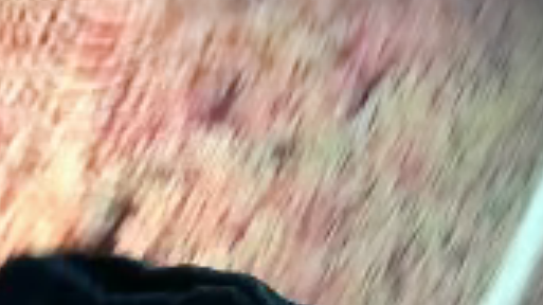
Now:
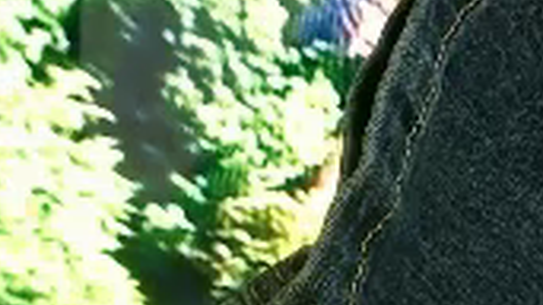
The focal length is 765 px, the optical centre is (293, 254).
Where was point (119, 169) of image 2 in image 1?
out of view
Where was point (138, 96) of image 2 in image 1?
out of view
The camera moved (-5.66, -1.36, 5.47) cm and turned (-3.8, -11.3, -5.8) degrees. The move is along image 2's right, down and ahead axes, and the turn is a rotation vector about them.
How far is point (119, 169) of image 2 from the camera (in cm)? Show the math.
In image 1: out of view, so can't triangulate
Depth by eye ≈ 17.5 cm
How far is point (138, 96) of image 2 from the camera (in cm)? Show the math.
In image 1: out of view, so can't triangulate
Depth by eye ≈ 17.2 cm
